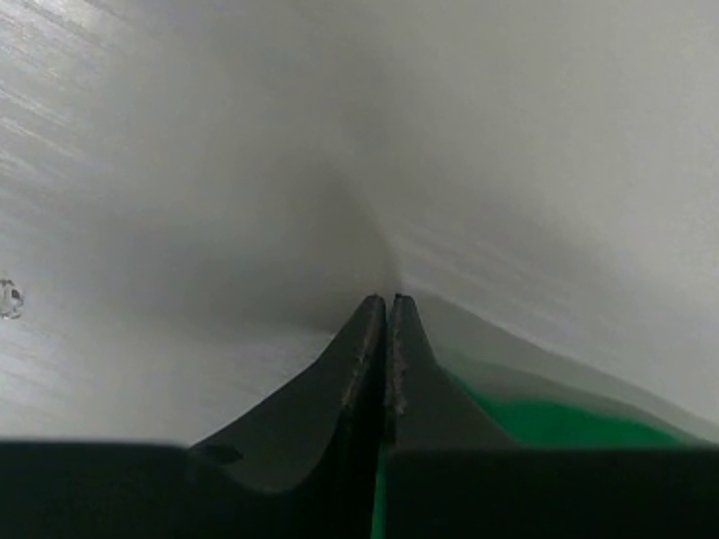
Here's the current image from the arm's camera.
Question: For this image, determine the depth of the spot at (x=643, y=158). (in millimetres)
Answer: It's 152 mm away.

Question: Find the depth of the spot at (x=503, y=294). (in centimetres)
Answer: That's 15.6 cm.

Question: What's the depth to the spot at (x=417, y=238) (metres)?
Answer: The spot at (x=417, y=238) sits about 0.148 m away.

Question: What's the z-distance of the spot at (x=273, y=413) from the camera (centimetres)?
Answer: Maybe 9.2 cm.

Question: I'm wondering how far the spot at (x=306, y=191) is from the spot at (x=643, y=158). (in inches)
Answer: I get 2.7 in.

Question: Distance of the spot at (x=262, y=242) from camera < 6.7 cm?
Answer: No.

